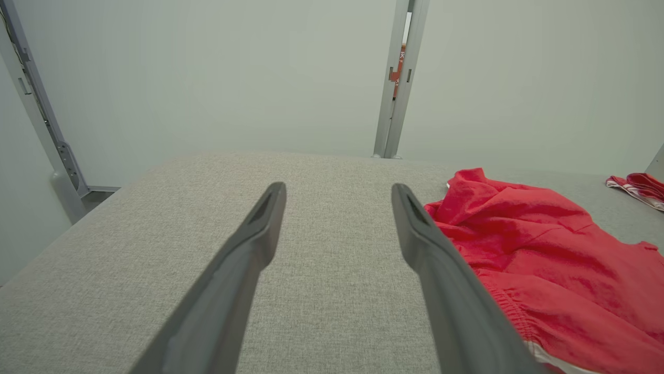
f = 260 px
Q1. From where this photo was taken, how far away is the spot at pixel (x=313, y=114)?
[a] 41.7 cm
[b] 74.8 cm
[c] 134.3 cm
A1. b

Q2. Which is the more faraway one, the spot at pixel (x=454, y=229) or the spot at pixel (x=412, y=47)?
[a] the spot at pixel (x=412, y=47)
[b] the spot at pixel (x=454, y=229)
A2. a

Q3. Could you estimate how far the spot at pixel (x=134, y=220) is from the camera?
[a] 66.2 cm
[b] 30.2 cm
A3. b

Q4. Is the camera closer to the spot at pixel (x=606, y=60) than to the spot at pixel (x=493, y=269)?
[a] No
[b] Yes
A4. a

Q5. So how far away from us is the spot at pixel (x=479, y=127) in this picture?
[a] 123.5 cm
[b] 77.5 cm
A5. b

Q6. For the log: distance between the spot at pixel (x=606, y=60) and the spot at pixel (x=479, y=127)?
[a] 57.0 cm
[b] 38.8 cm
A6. b

